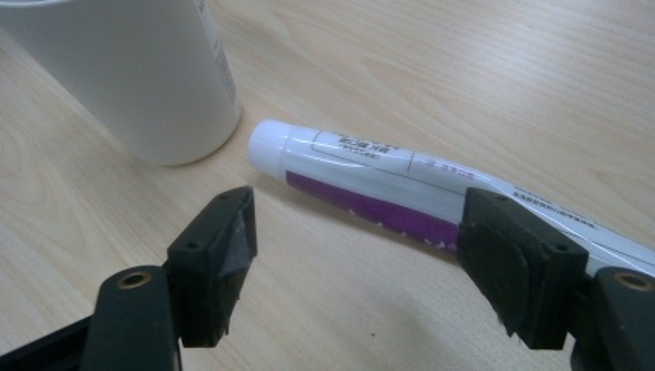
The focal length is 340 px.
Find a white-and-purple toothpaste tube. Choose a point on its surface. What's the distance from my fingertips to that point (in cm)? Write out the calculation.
Where the fingertips would meet: pixel (353, 204), depth: about 11.2 cm
White-and-purple toothpaste tube: pixel (433, 192), depth: about 14.1 cm
Ahead = object depth - fingertip depth = 14.1 - 11.2 = 2.9 cm
Right of the fingertips: about 3.6 cm
Down from the fingertips: about -0.3 cm
Total distance = sqrt(ahead^2 + right^2 + down^2) = sqrt(2.9^2 + 3.6^2 + (-0.3)^2) = 4.6 cm
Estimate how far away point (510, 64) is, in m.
0.212
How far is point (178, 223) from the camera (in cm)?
17.1
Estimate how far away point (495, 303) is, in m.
0.082
